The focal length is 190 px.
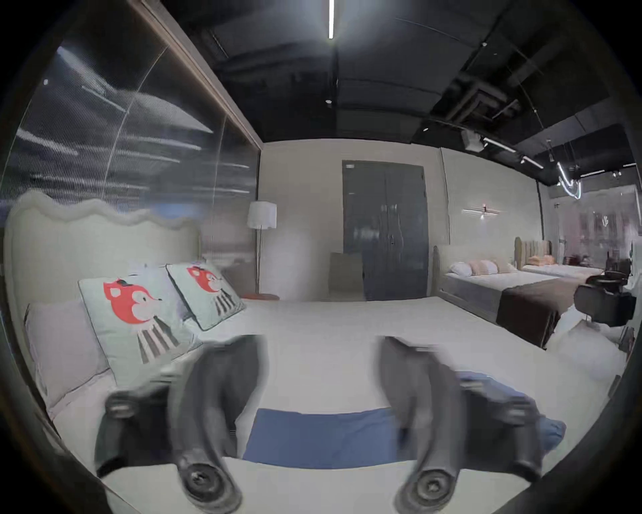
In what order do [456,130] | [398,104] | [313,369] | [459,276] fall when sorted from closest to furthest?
[313,369] → [398,104] → [459,276] → [456,130]

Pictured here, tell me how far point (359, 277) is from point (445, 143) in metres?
3.22

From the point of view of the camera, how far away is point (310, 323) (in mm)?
951

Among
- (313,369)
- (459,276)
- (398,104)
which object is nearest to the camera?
(313,369)

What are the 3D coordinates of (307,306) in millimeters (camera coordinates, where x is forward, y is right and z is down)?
(1241, -97, 334)

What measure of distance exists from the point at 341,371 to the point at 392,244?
103.63 inches

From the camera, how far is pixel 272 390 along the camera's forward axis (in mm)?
441

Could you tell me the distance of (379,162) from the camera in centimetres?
282.0

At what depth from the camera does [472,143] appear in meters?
2.52

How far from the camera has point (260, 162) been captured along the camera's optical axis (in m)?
2.87

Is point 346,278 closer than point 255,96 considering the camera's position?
Yes

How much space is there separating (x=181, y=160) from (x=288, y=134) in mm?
2241

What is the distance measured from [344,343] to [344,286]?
1.29 m

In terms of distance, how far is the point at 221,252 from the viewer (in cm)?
190.1

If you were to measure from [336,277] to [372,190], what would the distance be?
163.8 centimetres

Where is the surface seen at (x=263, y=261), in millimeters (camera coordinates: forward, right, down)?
(2893, -910, 70)

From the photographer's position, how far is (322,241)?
2.89 m

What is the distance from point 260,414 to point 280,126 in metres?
3.73

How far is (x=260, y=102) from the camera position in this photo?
107.12 inches

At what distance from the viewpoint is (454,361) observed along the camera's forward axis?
1.621ft

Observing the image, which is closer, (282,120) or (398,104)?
(398,104)

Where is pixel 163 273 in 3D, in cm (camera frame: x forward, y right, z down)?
(79.3, -85.2, 8.9)
